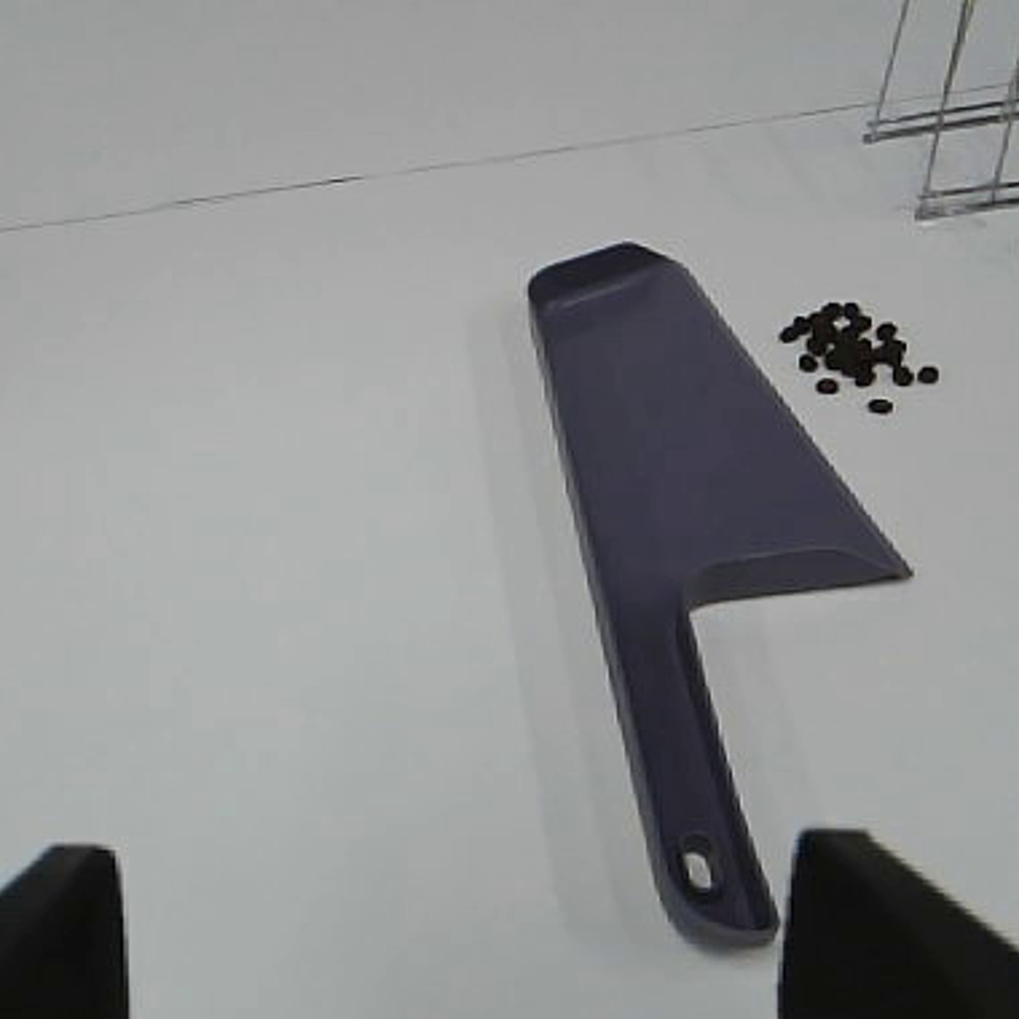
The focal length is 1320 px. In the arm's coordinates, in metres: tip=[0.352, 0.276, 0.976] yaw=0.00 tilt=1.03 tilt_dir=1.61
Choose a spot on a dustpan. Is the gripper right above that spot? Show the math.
Dustpan: at (666, 486)
Going straight down, the gripper lands: below the image
Offset right in the image ~ 0.077 m
Offset up in the image ~ 0.303 m
Image right, in the arm's axes = (cos(yaw), sin(yaw)) = (cos(0.00), sin(0.00)) = (1.000, 0.000)
Image up, in the arm's axes = (-sin(yaw), cos(yaw)) = (0.000, 1.000)
Move = offset right * image right + offset up * image up = 0.077 * (1.000, 0.000) + 0.303 * (0.000, 1.000) = (0.077, 0.303) m
New position = tip + move = (0.352, 0.276) + (0.077, 0.303) = (0.429, 0.579) m
Distance to move = sqrt(0.077**2 + 0.303**2) = 0.313 m
Lined up (within 0.02 m)? 0.313 >= 0.02, so no
